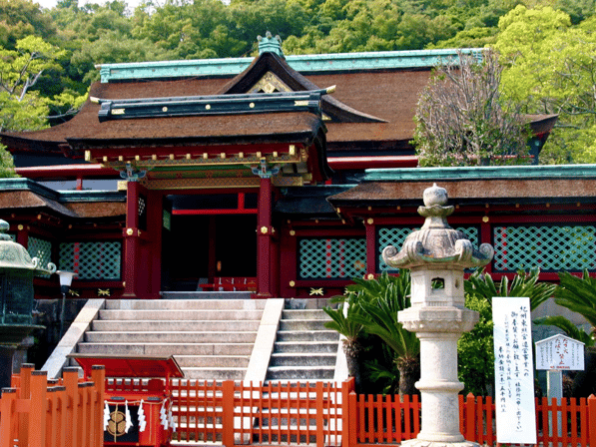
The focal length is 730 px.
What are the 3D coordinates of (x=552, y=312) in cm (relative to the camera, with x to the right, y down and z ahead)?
(503, 177, 1459)

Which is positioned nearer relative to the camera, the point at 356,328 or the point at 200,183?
the point at 356,328

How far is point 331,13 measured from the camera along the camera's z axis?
55.9m

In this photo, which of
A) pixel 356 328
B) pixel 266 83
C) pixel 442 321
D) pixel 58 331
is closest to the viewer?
pixel 442 321

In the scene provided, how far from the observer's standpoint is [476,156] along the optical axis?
1962cm

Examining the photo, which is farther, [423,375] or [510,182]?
[510,182]

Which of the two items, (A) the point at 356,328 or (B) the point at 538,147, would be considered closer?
(A) the point at 356,328

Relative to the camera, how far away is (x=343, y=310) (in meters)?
12.7

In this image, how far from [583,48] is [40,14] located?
40.1 meters

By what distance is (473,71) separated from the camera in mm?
21400

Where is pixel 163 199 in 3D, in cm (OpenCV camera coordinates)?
(-340, -62, 1833)

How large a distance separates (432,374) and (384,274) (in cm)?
386

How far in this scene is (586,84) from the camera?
25.8 metres

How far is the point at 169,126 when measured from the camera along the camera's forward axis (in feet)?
54.3

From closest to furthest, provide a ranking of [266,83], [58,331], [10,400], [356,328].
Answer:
[10,400] → [356,328] → [58,331] → [266,83]

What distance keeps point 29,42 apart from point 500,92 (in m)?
24.6

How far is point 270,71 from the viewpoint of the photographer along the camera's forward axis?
22226 millimetres

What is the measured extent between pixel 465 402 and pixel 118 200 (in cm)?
1095

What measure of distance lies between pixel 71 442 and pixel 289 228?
11.3 meters

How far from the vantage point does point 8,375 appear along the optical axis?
736 cm

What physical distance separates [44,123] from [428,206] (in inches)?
1253

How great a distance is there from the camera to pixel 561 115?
28.7 m

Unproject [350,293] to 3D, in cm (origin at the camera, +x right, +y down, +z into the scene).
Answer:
(94, 125, 1298)
